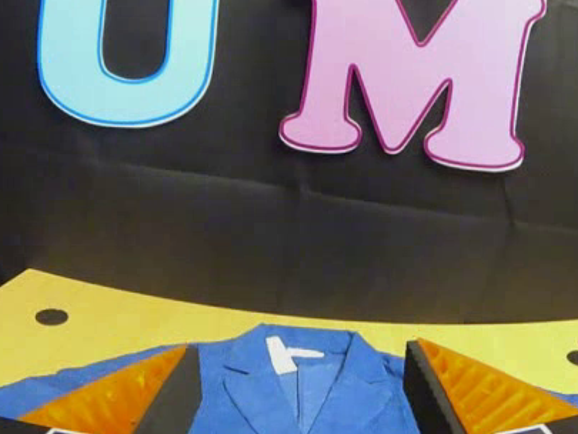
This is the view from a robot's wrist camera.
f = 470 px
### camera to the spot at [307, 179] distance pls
That's 65.9cm.

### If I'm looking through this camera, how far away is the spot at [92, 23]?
Somewhere near 57.1cm.

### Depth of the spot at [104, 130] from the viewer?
Roughly 64.8cm from the viewpoint.

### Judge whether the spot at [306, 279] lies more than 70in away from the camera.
No.

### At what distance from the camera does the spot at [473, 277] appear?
70.1cm.

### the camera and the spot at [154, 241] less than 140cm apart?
Yes.

